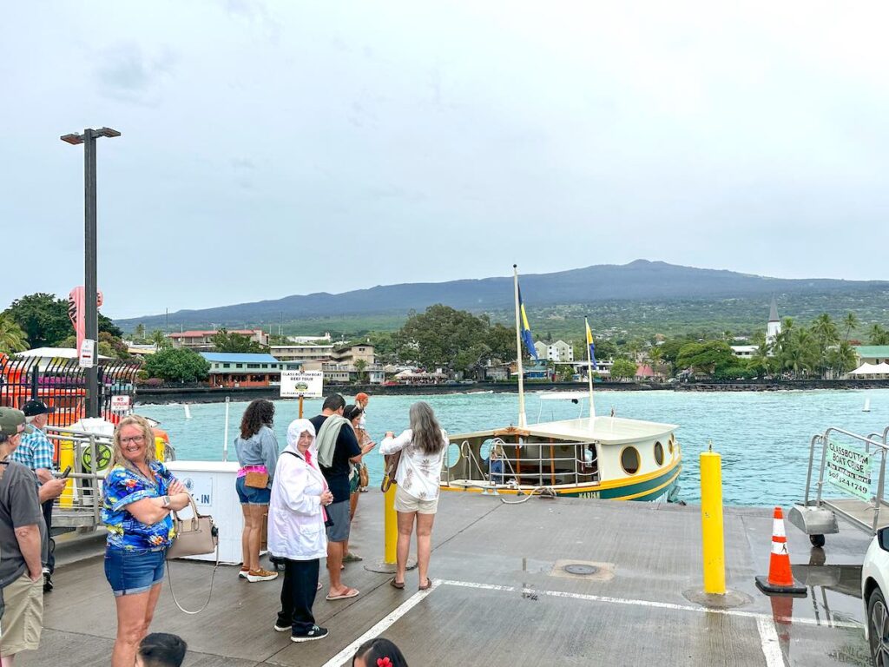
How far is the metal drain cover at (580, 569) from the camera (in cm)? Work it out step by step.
Endpoints: (562, 569), (599, 569)
Real size ≈ 38.3 cm
Size in the image = 599 - 562 = 37 px
Focal length ≈ 720 px
Distance from the camera = focal length × real size / size in the image = 720 × 38.3 / 37 = 745.3 cm
